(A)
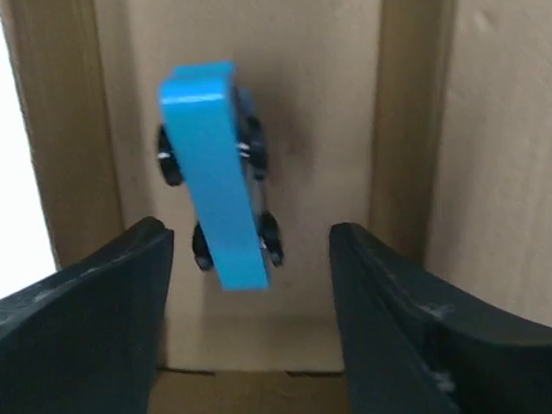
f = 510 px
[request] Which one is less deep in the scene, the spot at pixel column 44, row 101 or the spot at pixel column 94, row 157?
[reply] The spot at pixel column 44, row 101
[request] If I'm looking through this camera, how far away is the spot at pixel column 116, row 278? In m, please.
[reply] 0.095 m
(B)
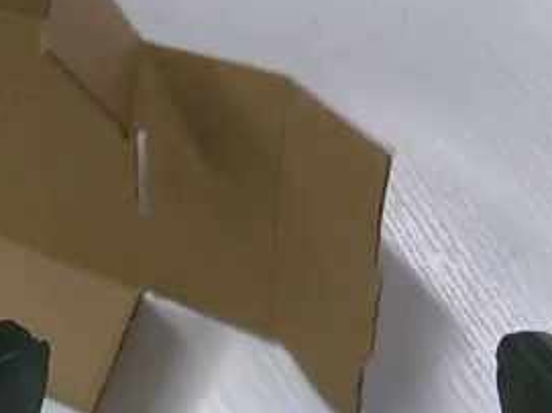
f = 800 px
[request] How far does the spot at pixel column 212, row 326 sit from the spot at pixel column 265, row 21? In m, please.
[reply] 0.120 m
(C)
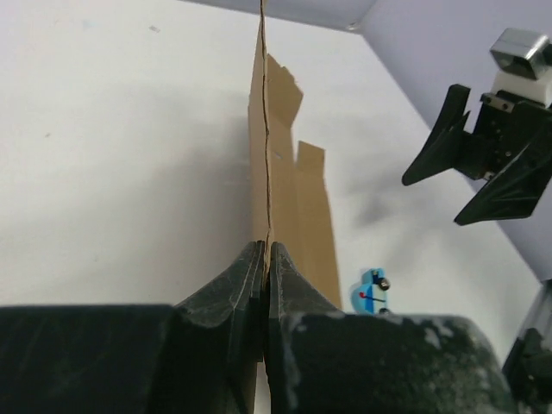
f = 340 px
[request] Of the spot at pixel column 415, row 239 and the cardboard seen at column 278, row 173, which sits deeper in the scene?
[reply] The spot at pixel column 415, row 239
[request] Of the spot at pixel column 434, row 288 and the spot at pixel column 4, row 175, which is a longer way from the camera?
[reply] The spot at pixel column 434, row 288
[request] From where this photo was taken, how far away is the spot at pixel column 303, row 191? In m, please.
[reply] 0.432 m
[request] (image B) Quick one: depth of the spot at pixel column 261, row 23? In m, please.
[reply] 0.312 m
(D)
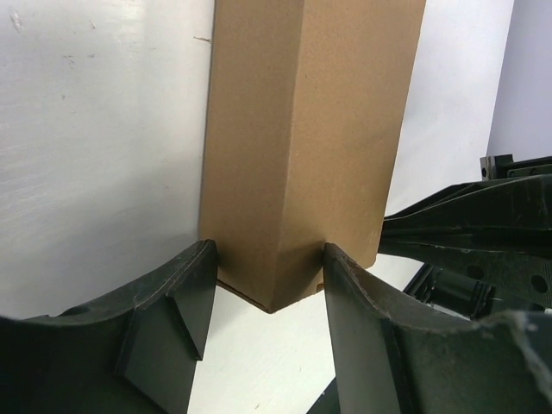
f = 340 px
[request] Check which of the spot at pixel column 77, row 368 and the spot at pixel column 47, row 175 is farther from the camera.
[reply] The spot at pixel column 47, row 175
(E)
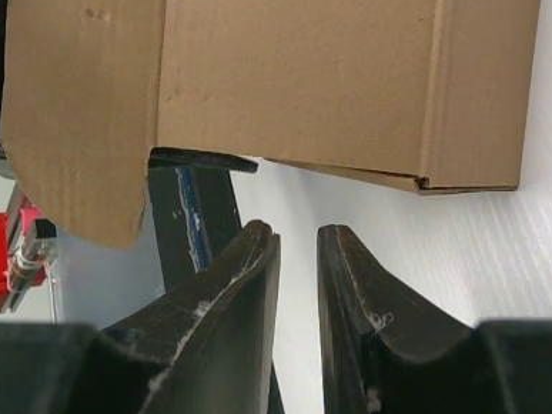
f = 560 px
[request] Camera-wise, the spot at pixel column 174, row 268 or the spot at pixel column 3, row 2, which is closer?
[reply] The spot at pixel column 3, row 2
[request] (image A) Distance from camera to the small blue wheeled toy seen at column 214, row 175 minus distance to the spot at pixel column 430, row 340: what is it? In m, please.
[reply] 0.057 m
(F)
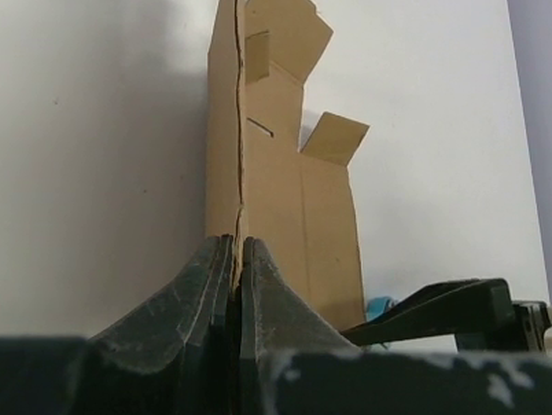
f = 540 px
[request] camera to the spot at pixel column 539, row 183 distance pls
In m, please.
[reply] 0.854 m
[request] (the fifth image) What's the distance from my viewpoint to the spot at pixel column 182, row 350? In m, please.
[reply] 0.068 m
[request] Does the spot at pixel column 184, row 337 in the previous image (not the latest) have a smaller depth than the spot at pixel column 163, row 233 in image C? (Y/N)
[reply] Y
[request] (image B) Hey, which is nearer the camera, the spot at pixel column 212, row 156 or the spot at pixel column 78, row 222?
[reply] The spot at pixel column 212, row 156
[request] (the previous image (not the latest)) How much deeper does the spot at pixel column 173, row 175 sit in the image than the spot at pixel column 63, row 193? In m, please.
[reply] 0.245 m
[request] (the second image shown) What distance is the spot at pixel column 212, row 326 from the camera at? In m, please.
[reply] 0.273 m
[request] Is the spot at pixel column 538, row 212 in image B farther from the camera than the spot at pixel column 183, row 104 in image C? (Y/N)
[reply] N
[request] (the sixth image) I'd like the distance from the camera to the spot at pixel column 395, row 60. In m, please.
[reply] 0.550 m
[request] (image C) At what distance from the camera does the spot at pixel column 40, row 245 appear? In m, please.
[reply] 0.258 m
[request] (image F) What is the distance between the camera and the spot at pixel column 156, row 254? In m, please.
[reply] 0.310 m
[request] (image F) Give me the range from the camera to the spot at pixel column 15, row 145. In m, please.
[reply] 0.258 m
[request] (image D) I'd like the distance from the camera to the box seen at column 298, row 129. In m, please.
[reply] 0.122 m
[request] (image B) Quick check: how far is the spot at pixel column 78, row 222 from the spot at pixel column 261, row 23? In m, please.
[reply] 0.105 m
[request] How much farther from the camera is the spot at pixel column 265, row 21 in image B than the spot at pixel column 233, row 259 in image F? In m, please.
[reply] 0.184 m
